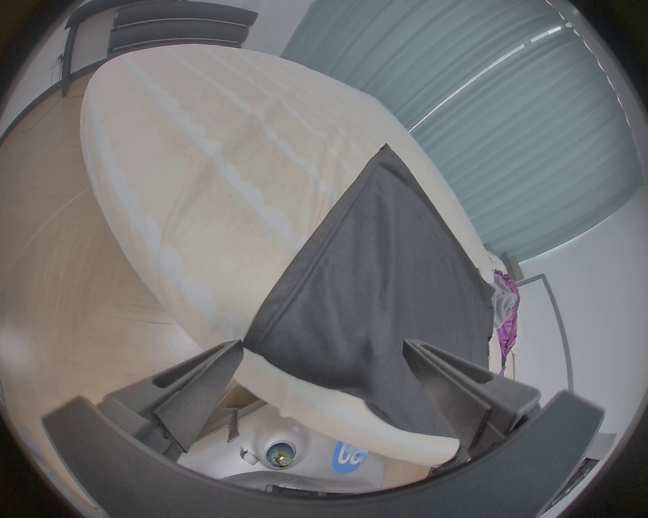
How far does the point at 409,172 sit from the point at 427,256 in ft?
0.694

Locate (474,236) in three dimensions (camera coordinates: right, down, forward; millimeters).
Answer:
(934, -139, 871)

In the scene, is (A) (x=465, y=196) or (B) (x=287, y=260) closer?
(B) (x=287, y=260)

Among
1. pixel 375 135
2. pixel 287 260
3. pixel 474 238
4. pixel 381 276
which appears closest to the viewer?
pixel 287 260

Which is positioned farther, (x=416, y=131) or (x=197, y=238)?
(x=416, y=131)

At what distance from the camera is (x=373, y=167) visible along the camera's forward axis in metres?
0.272

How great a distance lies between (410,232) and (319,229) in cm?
16.8

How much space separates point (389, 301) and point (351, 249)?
0.211 ft

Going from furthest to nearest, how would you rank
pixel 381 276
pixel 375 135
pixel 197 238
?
pixel 375 135 > pixel 381 276 > pixel 197 238

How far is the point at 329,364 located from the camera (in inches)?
4.22

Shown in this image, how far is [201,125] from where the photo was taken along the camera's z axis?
0.117 meters

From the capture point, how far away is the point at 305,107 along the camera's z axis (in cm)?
24.2

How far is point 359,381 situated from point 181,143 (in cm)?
23.9

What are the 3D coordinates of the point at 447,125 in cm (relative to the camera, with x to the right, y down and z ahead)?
(100.2, -107.3, 100.6)

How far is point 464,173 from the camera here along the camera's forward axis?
3.790ft

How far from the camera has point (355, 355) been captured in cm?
12.0

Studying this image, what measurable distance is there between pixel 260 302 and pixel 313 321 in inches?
1.47

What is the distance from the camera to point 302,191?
160mm

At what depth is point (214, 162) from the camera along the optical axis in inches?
4.56

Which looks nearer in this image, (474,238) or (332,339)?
(332,339)

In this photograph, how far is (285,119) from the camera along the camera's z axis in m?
0.191

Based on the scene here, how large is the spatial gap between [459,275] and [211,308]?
454 millimetres

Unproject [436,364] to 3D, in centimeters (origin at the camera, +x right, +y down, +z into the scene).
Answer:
(4.9, 4.6, 6.1)
